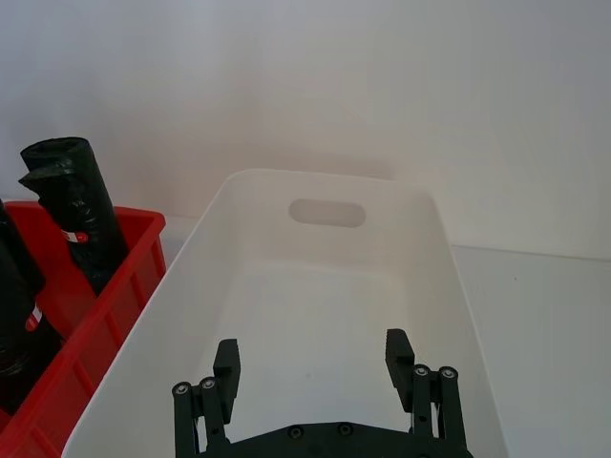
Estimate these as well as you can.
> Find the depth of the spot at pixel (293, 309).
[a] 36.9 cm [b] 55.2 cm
[a] 36.9 cm
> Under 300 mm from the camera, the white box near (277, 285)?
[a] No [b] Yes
[a] No
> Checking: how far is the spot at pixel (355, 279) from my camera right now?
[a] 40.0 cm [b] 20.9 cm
[a] 40.0 cm
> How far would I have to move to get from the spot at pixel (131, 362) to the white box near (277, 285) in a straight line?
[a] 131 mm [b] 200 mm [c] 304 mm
[b] 200 mm
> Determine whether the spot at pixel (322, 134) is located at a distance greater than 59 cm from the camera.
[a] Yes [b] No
[b] No
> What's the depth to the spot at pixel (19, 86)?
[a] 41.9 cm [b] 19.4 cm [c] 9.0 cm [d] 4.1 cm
[a] 41.9 cm
